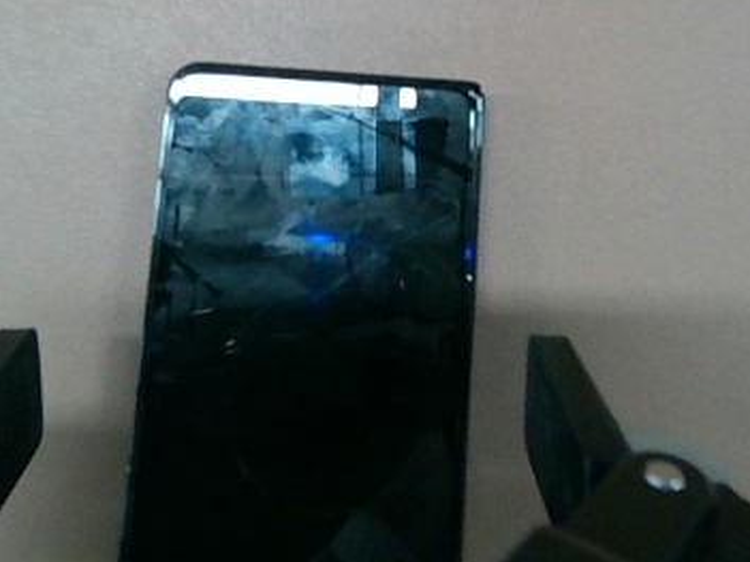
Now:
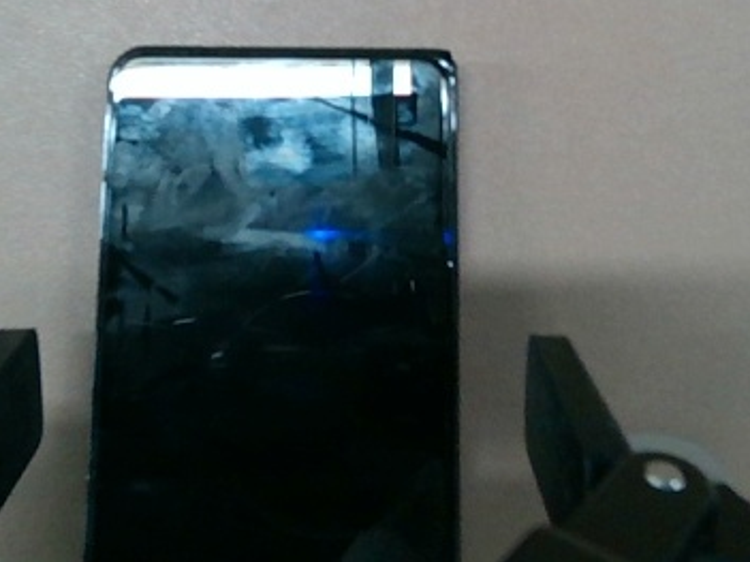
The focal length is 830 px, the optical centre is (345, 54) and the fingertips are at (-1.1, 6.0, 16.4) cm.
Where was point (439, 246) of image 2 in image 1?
[459, 260]
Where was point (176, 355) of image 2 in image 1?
[216, 345]
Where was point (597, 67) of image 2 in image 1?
[611, 106]
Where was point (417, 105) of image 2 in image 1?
[447, 131]
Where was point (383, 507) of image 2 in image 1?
[375, 488]
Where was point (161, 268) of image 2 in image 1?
[207, 265]
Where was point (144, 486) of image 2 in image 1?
[181, 461]
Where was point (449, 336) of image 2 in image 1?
[464, 343]
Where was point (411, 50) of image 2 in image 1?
[443, 80]
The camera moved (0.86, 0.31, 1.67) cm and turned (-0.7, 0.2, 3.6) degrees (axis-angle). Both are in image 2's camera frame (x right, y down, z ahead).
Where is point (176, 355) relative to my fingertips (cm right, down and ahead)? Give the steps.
In image 1: (216, 345)
Lens distortion: small
With the camera's turn undone = (216, 345) rotated by (0.7, -0.2, -3.6) degrees = (232, 341)
Shift in x = 232 - 176 = 56 px
Pixels from centre = 232 - 345 = -113 px
Depth = (focal length · move right - pixels from centre · move ahead) / shift = (830 · 0.86 - (-113) · 1.67) / 56 = (713.8 - (-188.71)) / 56 = 902.51 / 56 = 16.1 cm
Right of the camera = (x - centre x) · depth / focal length = (176 - 345) · 16.1 / 830 = -3.3 cm
Down from the camera = (y - centre y) · depth / focal length = (355 - 54) · 16.1 / 830 = 5.8 cm
Offset = (right, down, depth) - fingertips = (-3.3, 5.8, 16.1) - (-1.1, 6.0, 16.4) = (-2.2, -0.2, -0.3) cm
Would closing now pinch that exact spot? maybe
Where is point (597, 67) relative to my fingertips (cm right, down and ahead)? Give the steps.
In image 1: (611, 106)
Lens distortion: small, but the point shifts too little to triangulate reliably
Estimated depth ≈ 18.0 cm
Right of the camera = (x - centre x) · depth / focal length = (597 - 345) · 18.0 / 830 = 5.5 cm
Down from the camera = (y - centre y) · depth / focal length = (67 - 54) · 18.0 / 830 = 0.3 cm
Offset = (right, down, depth) - fingertips = (5.5, 0.3, 18.0) - (-1.1, 6.0, 16.4) = (6.6, -5.7, 1.6) cm
Would closing now pinch that exact spot? no
